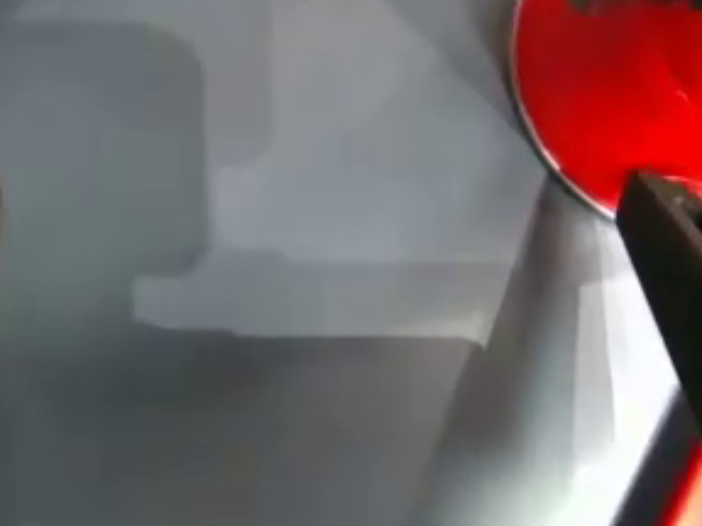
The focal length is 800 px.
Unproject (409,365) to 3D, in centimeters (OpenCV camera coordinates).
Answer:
(0.9, 1.7, 13.9)

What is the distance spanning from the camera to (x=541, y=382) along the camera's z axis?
0.142 meters

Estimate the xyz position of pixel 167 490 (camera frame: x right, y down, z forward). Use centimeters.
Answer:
(-3.1, 3.8, 13.2)

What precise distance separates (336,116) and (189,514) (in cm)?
7.3

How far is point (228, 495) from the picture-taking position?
0.133m

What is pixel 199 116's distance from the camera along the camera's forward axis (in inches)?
5.63

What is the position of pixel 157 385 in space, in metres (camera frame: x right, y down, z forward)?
(-0.033, 0.021, 0.134)

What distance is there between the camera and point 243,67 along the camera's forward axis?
0.477 feet

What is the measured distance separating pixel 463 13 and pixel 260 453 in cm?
8.7

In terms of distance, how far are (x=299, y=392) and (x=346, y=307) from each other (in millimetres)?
17

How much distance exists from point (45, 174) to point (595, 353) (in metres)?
0.101

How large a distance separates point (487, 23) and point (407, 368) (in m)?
0.065

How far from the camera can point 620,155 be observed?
133 millimetres

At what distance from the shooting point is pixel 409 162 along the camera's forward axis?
145 millimetres

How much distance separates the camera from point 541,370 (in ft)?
0.466

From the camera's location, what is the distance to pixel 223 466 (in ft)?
0.438

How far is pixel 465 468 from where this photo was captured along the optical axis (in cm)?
13.7

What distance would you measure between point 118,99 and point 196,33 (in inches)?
0.75
